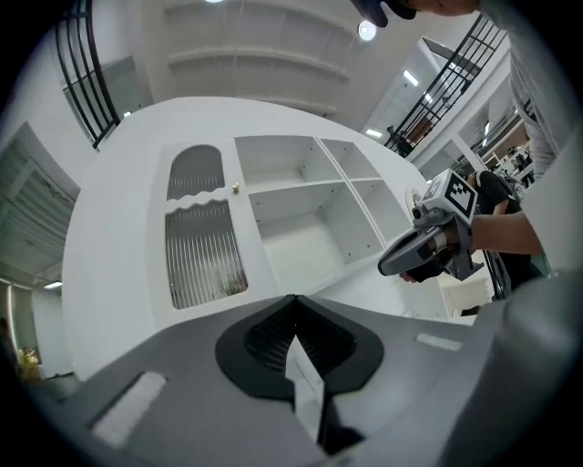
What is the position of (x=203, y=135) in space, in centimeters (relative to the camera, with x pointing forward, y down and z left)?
(73.9, -65.9, 62.2)

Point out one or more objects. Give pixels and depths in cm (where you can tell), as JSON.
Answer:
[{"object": "white cabinet", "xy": [113, 218]}, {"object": "small brass knob", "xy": [236, 189], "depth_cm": 35.7}, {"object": "whole door", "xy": [204, 228], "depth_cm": 30.9}]

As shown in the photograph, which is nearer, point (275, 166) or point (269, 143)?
point (269, 143)

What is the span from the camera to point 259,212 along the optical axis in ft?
1.646

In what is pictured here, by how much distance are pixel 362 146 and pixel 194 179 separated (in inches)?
61.31

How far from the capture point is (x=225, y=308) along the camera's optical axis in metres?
0.249

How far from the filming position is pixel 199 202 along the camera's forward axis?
0.326 meters

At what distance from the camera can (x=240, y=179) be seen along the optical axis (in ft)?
1.270

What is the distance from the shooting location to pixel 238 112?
96.7 centimetres

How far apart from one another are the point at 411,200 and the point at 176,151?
166.7 centimetres

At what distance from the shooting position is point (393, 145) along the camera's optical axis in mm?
3187

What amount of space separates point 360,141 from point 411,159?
2690 millimetres

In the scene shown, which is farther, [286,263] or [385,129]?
[385,129]

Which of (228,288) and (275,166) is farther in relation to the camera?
(275,166)

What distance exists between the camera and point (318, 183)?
0.483 m

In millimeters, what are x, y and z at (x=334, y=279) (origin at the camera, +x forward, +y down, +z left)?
(343, 129, -109)

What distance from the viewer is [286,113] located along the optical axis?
1158mm

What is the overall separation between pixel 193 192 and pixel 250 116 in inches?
43.59
